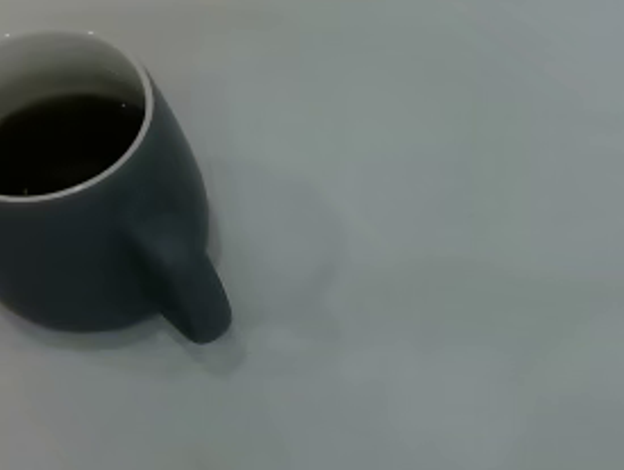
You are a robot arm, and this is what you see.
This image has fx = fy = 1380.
Prompt: If I drew a straight line from pixel (114, 57) to pixel (46, 427), how long would it be (centimeters)?
Response: 14.2

Prompt: Measure the straight-line distance from the grey cup seen at (71, 212) to pixel (491, 468). In centimeters, please. If something is missing from the image, reply "n/a".
Response: 17.8

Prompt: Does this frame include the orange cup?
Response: no

